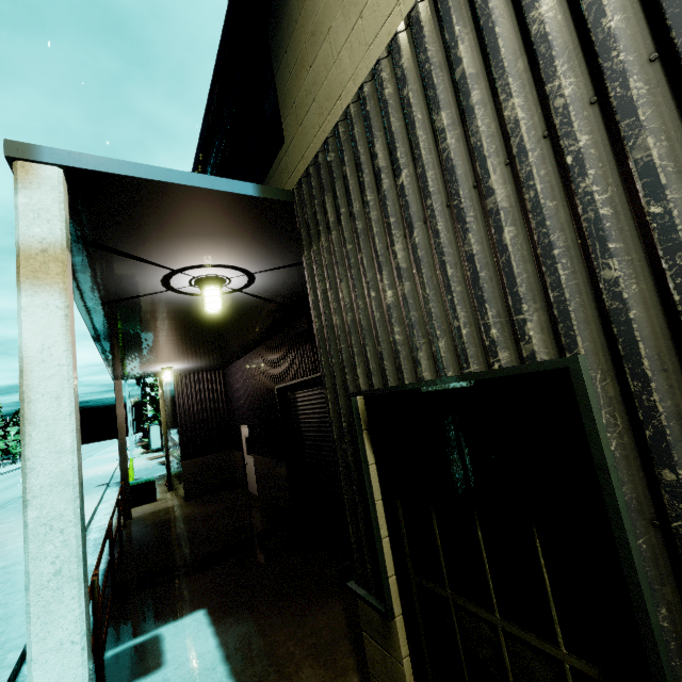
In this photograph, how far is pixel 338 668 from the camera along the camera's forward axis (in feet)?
12.7

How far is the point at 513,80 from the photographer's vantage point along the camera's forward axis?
4.58 feet

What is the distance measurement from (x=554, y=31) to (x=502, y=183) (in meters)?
0.52

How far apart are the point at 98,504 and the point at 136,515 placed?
6.88m

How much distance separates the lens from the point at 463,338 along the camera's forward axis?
169 centimetres

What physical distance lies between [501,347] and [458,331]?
240 millimetres

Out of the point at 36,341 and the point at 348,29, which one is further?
the point at 348,29

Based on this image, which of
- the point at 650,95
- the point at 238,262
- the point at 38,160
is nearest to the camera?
the point at 650,95

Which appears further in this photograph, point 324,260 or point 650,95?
point 324,260

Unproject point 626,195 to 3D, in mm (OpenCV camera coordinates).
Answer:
(929, -474, 1111)

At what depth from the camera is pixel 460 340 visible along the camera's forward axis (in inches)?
67.0

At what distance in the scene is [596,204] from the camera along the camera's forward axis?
1.18 m

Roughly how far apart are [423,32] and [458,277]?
1303 mm

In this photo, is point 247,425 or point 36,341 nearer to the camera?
point 36,341

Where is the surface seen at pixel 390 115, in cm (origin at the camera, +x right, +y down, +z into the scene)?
(29, -134, 203)

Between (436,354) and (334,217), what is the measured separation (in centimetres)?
141

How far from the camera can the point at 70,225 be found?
3.00 metres

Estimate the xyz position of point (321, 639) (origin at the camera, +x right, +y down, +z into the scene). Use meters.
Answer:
(-0.25, 3.84, 4.38)

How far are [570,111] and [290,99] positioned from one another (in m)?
2.69

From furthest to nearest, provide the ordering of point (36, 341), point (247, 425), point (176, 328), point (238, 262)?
1. point (247, 425)
2. point (176, 328)
3. point (238, 262)
4. point (36, 341)

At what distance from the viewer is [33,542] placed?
1890mm

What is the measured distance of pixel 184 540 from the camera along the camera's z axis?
8.84 meters

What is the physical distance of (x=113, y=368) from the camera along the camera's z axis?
10.0 m
